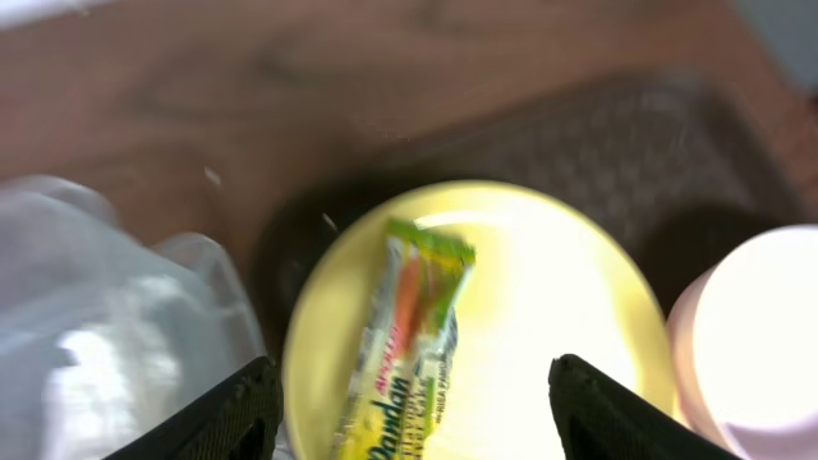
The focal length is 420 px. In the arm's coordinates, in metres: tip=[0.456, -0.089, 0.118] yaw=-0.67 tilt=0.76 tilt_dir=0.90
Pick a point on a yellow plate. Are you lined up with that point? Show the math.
Yellow plate: pixel (557, 298)
Where the gripper would land if lowered straight down: (408, 369)
Offset right in the picture ≈ 0.080 m
Offset up in the picture ≈ 0.037 m
Picture right, in the arm's axes = (cos(yaw), sin(yaw)) = (cos(-0.67), sin(-0.67)) = (0.784, -0.621)
Picture up, in the arm's axes = (-sin(yaw), cos(yaw)) = (0.621, 0.784)
Move = offset right × picture right + offset up × picture up = 0.080 × (0.784, -0.621) + 0.037 × (0.621, 0.784) = (0.086, -0.021) m
Goal = tip + move = (0.456, -0.089) + (0.086, -0.021) = (0.542, -0.110) m
Distance to move = √(0.086² + (-0.021)²) = 0.089 m
Lined up (within 0.02 m)? 0.089 ≥ 0.02, so no
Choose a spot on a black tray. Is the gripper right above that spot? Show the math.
Black tray: pixel (634, 146)
Where the gripper would land if lowered straight down: (408, 369)
Offset right in the picture ≈ 0.138 m
Offset up in the picture ≈ 0.131 m
Picture right, in the arm's axes = (cos(yaw), sin(yaw)) = (cos(-0.67), sin(-0.67)) = (0.784, -0.621)
Picture up, in the arm's axes = (-sin(yaw), cos(yaw)) = (0.621, 0.784)
Move = offset right × picture right + offset up × picture up = 0.138 × (0.784, -0.621) + 0.131 × (0.621, 0.784) = (0.190, 0.017) m
Goal = tip + move = (0.456, -0.089) + (0.190, 0.017) = (0.646, -0.072) m
Distance to move = √(0.190² + 0.017²) = 0.191 m
Lined up (within 0.02 m)? 0.191 ≥ 0.02, so no
